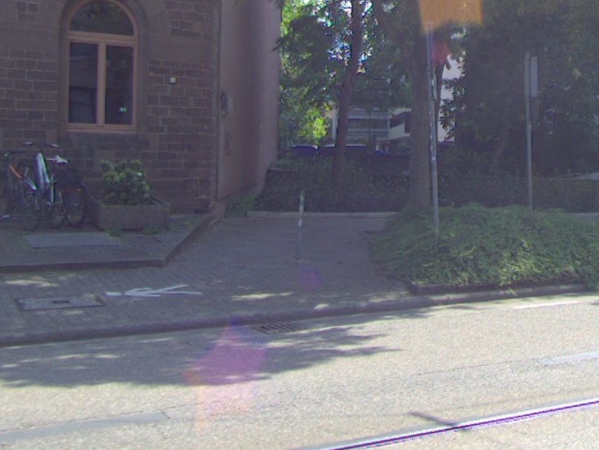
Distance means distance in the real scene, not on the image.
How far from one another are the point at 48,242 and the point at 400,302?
4.68 metres

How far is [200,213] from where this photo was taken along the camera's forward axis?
47.6ft

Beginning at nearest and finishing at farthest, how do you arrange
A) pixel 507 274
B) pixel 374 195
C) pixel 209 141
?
pixel 507 274 → pixel 209 141 → pixel 374 195

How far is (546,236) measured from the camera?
10837 mm

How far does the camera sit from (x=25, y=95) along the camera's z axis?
1358 centimetres

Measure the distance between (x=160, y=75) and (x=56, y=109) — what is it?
1824 millimetres

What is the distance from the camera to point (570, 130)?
30897 millimetres

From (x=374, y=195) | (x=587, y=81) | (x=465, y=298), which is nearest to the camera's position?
(x=465, y=298)

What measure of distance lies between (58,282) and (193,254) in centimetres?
238

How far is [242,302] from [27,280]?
2.48 metres

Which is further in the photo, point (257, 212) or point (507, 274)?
point (257, 212)

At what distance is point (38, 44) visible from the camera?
13.6 metres

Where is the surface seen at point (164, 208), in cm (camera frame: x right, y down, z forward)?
(-202, -25, 1274)

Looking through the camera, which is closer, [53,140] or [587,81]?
[53,140]

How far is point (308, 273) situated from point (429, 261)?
1.53 metres

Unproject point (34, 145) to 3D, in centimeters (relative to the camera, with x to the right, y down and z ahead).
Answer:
(-426, -126, 1372)

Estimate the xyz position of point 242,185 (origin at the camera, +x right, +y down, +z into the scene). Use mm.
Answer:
(-1615, -1124, 24094)

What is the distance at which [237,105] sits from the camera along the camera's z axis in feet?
69.5

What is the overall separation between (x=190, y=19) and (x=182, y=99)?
1362 millimetres

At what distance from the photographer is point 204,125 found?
14974 mm

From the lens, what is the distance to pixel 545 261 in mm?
10486

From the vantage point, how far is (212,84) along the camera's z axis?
1580cm

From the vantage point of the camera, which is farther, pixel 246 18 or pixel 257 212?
pixel 246 18
